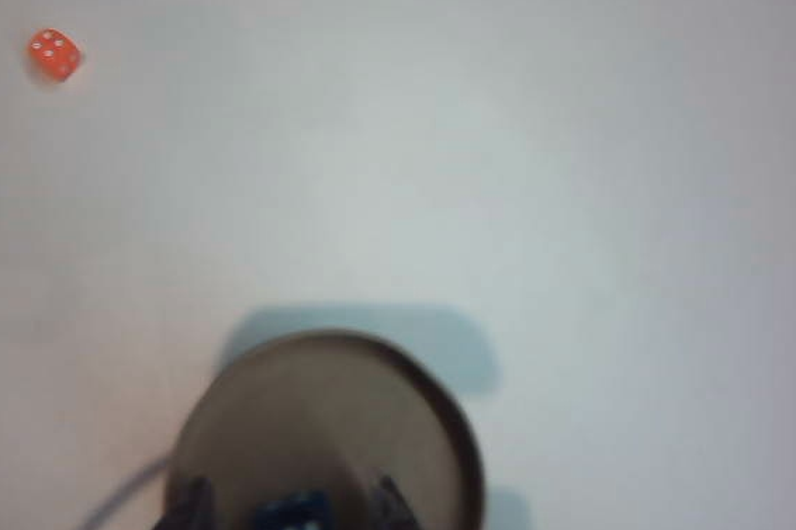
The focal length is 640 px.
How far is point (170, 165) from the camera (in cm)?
21.5
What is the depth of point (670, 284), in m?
0.22
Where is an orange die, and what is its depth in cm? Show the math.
Pixel: (54, 51)
Endpoints: (39, 67), (68, 39)
Size in pixels = sqrt((68 - 39)^2 + (67 - 39)^2) = 40 px
Real size: about 1.3 cm
Distance = focal length * real size / size in pixels = 640 * 1.3 / 40 = 20.8 cm
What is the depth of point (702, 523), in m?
0.20
